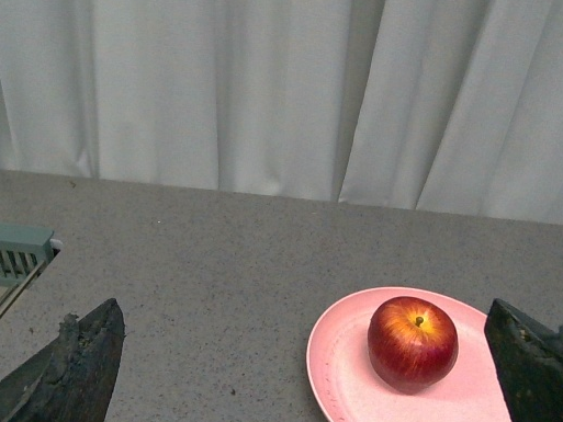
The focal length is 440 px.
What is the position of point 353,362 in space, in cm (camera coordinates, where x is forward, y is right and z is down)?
(43.2, 7.2, 15.1)

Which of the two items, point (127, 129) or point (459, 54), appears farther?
point (127, 129)

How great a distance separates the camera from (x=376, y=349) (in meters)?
0.392

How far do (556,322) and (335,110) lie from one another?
0.396m

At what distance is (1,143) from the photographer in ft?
2.418

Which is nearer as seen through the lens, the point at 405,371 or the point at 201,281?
the point at 405,371

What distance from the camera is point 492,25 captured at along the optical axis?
575mm

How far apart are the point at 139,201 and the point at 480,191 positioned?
53.5cm

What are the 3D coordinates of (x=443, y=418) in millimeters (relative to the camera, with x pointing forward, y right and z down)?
(389, 146, 187)

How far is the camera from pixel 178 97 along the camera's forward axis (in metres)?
0.656

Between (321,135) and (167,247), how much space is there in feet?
0.930

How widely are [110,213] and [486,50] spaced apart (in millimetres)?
569

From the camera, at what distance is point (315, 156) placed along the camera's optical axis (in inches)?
27.28

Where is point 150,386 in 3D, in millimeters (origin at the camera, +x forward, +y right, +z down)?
(396, -122, 165)

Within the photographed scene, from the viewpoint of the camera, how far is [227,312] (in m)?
0.490

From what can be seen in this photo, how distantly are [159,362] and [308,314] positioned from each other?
6.84 inches

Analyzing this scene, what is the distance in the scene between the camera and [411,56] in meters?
0.606

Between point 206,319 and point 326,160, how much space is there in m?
0.333

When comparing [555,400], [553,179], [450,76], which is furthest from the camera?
[553,179]

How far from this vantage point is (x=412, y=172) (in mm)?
703

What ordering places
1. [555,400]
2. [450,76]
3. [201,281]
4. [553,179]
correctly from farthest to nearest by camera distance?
[553,179] > [450,76] > [201,281] > [555,400]

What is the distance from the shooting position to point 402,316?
0.394 meters

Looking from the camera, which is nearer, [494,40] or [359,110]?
[494,40]
